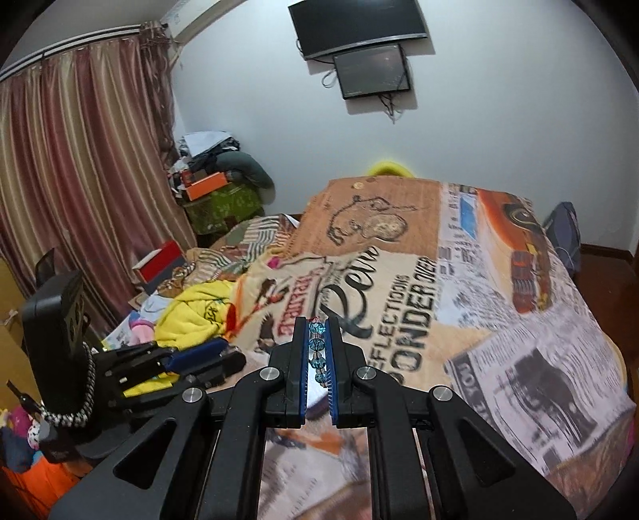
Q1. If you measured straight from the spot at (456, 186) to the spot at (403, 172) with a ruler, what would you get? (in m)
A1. Approximately 0.70m

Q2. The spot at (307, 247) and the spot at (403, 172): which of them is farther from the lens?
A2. The spot at (403, 172)

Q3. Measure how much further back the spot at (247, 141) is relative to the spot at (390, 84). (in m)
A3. Approximately 0.67m

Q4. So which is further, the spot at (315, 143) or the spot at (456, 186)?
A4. The spot at (315, 143)

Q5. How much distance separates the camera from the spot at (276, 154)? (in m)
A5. Approximately 1.64m

